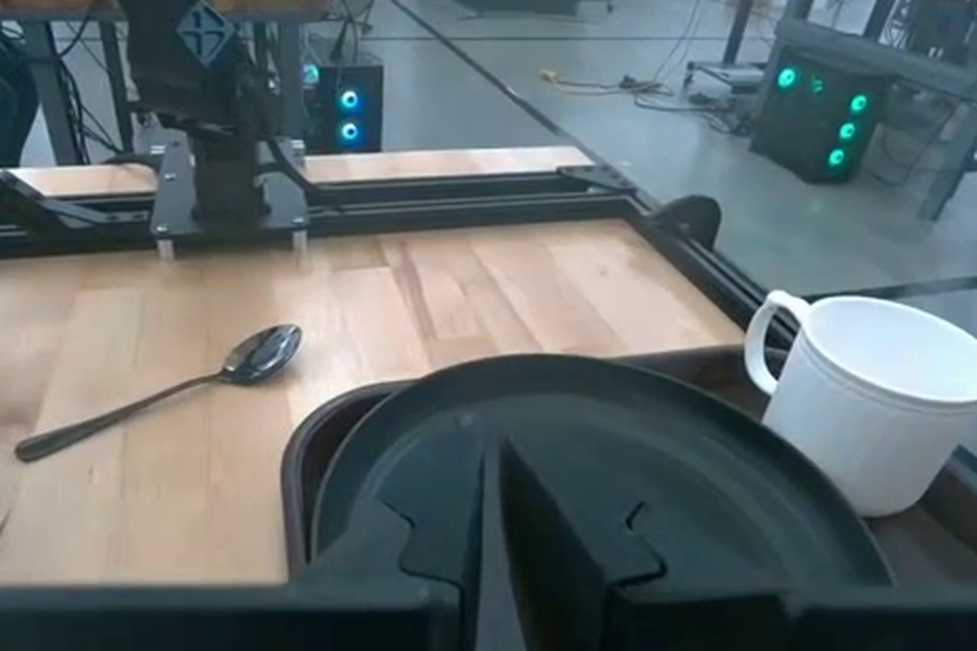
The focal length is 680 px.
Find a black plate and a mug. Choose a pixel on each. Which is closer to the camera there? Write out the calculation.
Black plate: pixel (714, 469), depth: about 36.3 cm
Mug: pixel (881, 392), depth: about 30.6 cm
Comparison: 30.6 < 36.3
Closer: mug
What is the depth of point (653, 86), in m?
4.420
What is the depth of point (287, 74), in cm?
186.3
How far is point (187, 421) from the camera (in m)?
0.393
